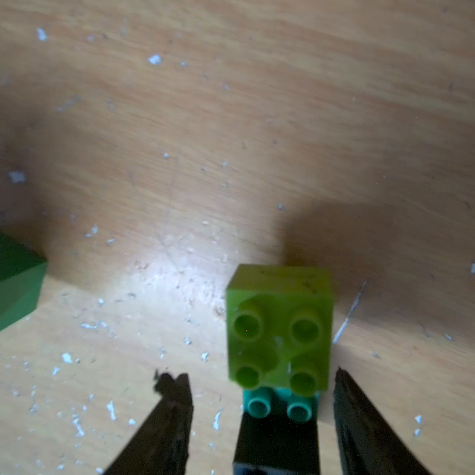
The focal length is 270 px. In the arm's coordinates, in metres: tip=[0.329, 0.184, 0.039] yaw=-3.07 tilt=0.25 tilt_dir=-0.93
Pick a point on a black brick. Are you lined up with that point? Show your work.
Black brick: pixel (276, 445)
Going straight down, the gripper lands at: (266, 335)
Offset right in the image ≈ 0.006 m
Offset up in the image ≈ -0.022 m
Image right, in the arm's axes = (cos(yaw), sin(yaw)) = (cos(-3.07), sin(-3.07)) = (-0.997, -0.072)
Image up, in the arm's axes = (-sin(yaw), cos(yaw)) = (0.072, -0.997)
Move = offset right × image right + offset up × image up = 0.006 × (-0.997, -0.072) + (-0.022) × (0.072, -0.997) = (-0.008, 0.022) m
Goal = tip + move = (0.329, 0.184) + (-0.008, 0.022) = (0.321, 0.206) m
Length of the move = √((-0.008)² + 0.022²) = 0.023 m
Lined up (within 0.02 m)? 0.023 ≥ 0.02, so no
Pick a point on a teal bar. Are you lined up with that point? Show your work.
Teal bar: pixel (279, 408)
Going straight down, the gripper lands at: (266, 335)
Offset right in the image ≈ 0.007 m
Offset up in the image ≈ -0.016 m
Image right, in the arm's axes = (cos(yaw), sin(yaw)) = (cos(-3.07), sin(-3.07)) = (-0.997, -0.072)
Image up, in the arm's axes = (-sin(yaw), cos(yaw)) = (0.072, -0.997)
Move = offset right × image right + offset up × image up = 0.007 × (-0.997, -0.072) + (-0.016) × (0.072, -0.997) = (-0.008, 0.015) m
Goal = tip + move = (0.329, 0.184) + (-0.008, 0.015) = (0.321, 0.199) m
Length of the move = √((-0.008)² + 0.015²) = 0.017 m
Lined up (within 0.02 m)? 0.017 < 0.02, so yes
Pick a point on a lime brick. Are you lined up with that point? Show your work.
Lime brick: pixel (279, 325)
Going straight down, the gripper lands at: (266, 335)
Offset right in the image ≈ 0.007 m
Offset up in the image ≈ 0.031 m
Image right, in the arm's axes = (cos(yaw), sin(yaw)) = (cos(-3.07), sin(-3.07)) = (-0.997, -0.072)
Image up, in the arm's axes = (-sin(yaw), cos(yaw)) = (0.072, -0.997)
Move = offset right × image right + offset up × image up = 0.007 × (-0.997, -0.072) + 0.031 × (0.072, -0.997) = (-0.005, -0.031) m
Goal = tip + move = (0.329, 0.184) + (-0.005, -0.031) = (0.324, 0.153) m
Length of the move = √((-0.005)² + (-0.031)²) = 0.031 m
Lined up (within 0.02 m)? 0.031 ≥ 0.02, so no
